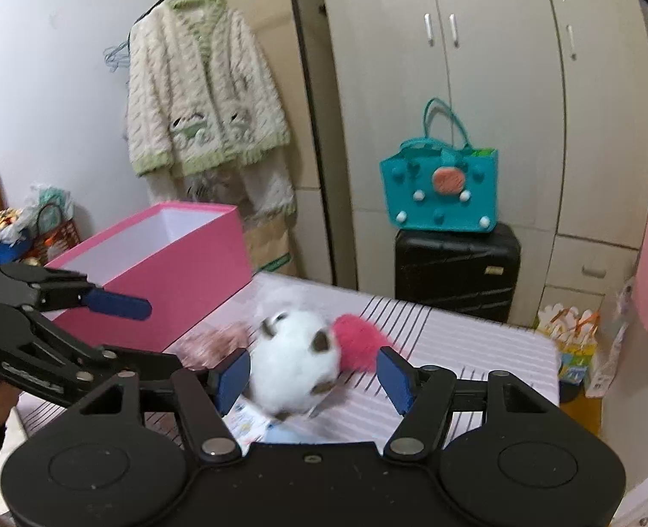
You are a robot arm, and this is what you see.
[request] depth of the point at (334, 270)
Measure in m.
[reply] approximately 0.991 metres
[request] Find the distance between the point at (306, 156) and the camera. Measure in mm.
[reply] approximately 1213 millimetres
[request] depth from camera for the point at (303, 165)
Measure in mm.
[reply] approximately 1240 millimetres
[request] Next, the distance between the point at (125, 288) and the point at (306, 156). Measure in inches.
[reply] approximately 41.3 inches
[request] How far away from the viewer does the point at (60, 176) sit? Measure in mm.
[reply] approximately 1001 millimetres
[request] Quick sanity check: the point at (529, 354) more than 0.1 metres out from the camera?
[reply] yes
